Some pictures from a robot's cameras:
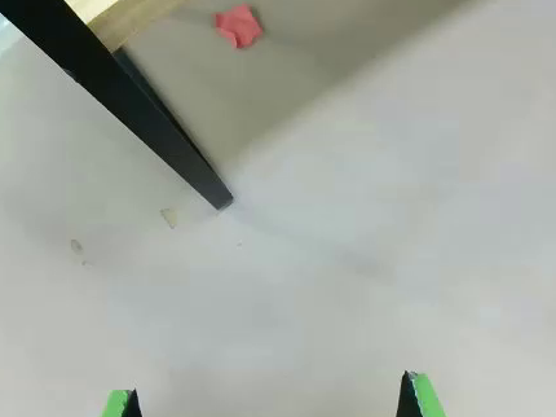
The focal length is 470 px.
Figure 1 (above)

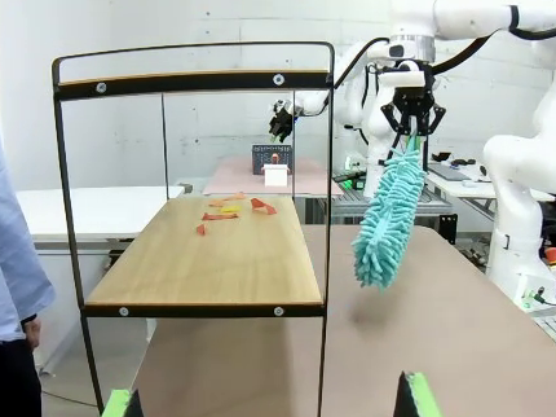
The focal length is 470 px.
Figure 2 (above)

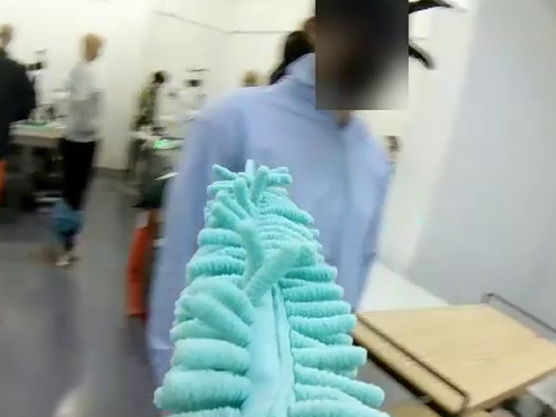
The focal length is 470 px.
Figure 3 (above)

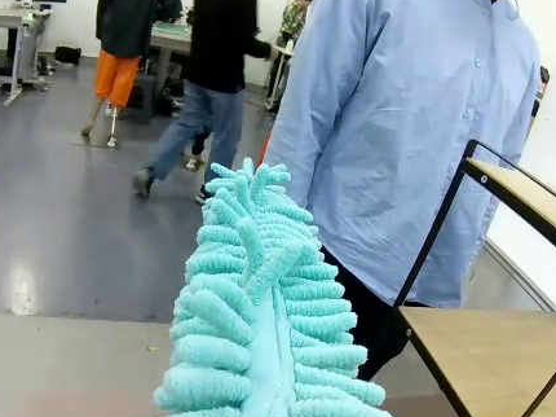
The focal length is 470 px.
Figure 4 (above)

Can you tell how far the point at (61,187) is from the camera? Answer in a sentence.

The camera depth at the point at (61,187) is 263.7 centimetres.

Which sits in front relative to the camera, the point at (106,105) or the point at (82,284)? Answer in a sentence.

Of the two, the point at (106,105) and the point at (82,284), the one nearest the camera is the point at (82,284).

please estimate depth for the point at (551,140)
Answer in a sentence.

Along the camera's viewing axis, the point at (551,140) is 184.7 centimetres out.

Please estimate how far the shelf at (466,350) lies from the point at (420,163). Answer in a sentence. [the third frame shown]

The actual distance between the shelf at (466,350) and the point at (420,163) is close to 176.1 centimetres.

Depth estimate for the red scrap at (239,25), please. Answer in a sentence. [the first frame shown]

In camera coordinates, the red scrap at (239,25) has a depth of 28.0 centimetres.

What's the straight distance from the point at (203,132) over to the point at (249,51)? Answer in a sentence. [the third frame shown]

The point at (249,51) lies at a distance from the point at (203,132) of about 497.1 centimetres.

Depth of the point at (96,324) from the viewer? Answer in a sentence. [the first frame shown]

The distance from the camera to the point at (96,324) is 25.0 centimetres.

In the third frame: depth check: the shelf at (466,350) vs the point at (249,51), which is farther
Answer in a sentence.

Between the point at (249,51) and the shelf at (466,350), the one that lies farther from the camera is the point at (249,51).

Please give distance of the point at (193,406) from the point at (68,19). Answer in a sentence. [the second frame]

In the real scene, the point at (193,406) and the point at (68,19) are separated by 252.8 centimetres, point to point.

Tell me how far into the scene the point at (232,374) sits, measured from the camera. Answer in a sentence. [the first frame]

The camera depth at the point at (232,374) is 23.8 centimetres.

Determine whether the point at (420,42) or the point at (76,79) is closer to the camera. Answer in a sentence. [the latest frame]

Of the point at (420,42) and the point at (76,79), the camera is closer to the point at (420,42).

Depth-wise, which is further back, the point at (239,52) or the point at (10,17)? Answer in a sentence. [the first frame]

Given the point at (239,52) and the point at (10,17), the farther one from the lens is the point at (239,52).

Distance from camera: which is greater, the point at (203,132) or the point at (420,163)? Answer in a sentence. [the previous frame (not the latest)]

Comparing the point at (203,132) with the point at (420,163), the object at greater depth is the point at (420,163).

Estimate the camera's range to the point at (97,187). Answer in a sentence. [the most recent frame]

The point at (97,187) appears at a camera distance of 274.3 centimetres.

